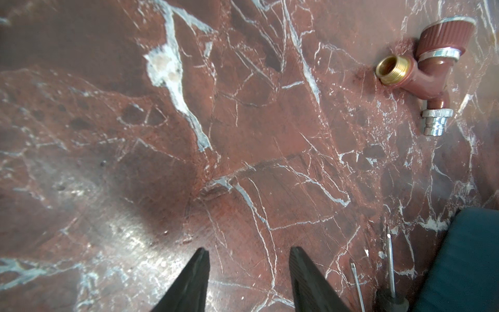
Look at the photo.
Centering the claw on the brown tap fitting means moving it 168 millimeters right and 76 millimeters up.
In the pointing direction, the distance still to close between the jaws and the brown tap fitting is 121 millimeters.
